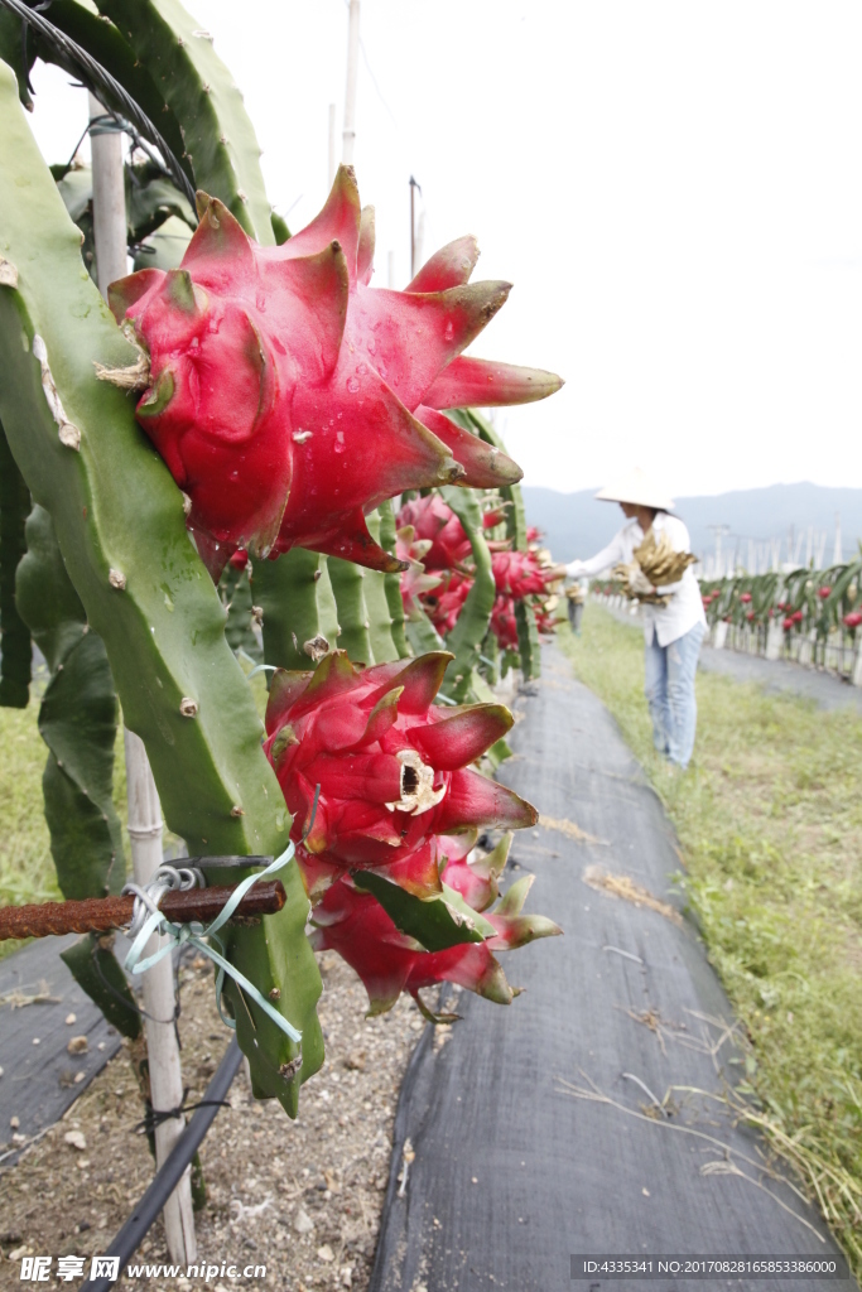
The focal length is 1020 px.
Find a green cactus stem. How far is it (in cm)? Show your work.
Location: (75, 758)
Opposite edges: (41, 506), (125, 1033)
Size in pixels = sqrt((125 - 41)**2 + (1033 - 506)**2) = 534 px
True size ~ 31.6 cm
Depth = focal length * true size / size in pixels = 1020 * 31.6 / 534 = 60.4 cm
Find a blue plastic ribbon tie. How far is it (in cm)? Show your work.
Location: (208, 951)
Opposite edges: (149, 917), (302, 1033)
Size in pixels = sqrt((302 - 149)**2 + (1033 - 917)**2) = 192 px
True size ~ 6.8 cm
Depth = focal length * true size / size in pixels = 1020 * 6.8 / 192 = 36.1 cm
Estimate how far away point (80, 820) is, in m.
0.613
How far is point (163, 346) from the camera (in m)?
0.346
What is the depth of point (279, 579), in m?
0.460
